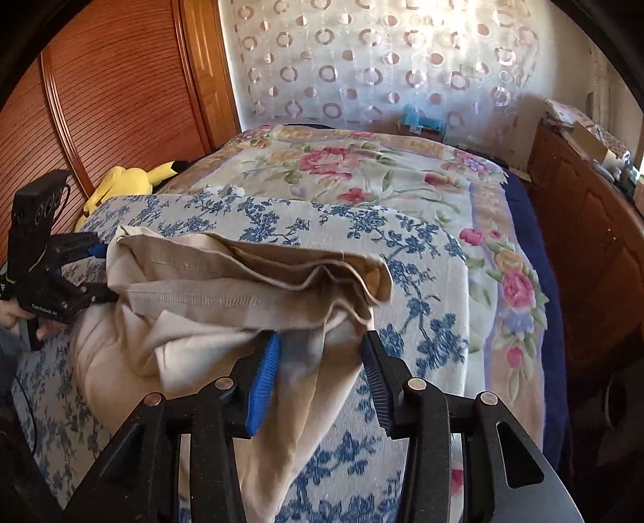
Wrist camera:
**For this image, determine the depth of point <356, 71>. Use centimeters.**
Roughly 130.0 cm from the viewpoint.

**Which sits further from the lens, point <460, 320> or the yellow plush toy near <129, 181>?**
My answer is the yellow plush toy near <129, 181>.

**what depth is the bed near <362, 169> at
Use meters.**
0.867 m, roughly.

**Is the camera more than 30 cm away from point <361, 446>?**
Nope.

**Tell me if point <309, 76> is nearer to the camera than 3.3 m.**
Yep.

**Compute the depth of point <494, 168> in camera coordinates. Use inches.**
Around 35.5 in.

